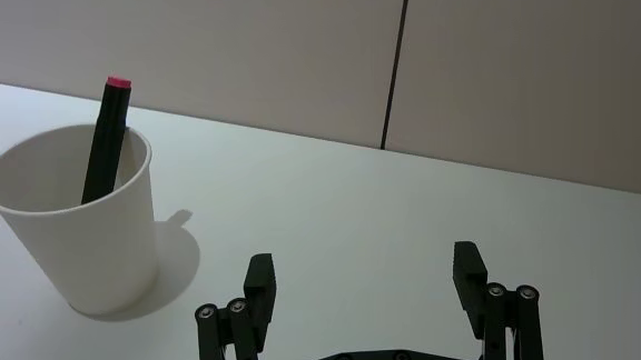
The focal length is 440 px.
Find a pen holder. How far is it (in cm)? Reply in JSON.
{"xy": [95, 248], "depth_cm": 26.1}
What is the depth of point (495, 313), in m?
0.143
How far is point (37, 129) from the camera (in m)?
0.465
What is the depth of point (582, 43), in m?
0.387
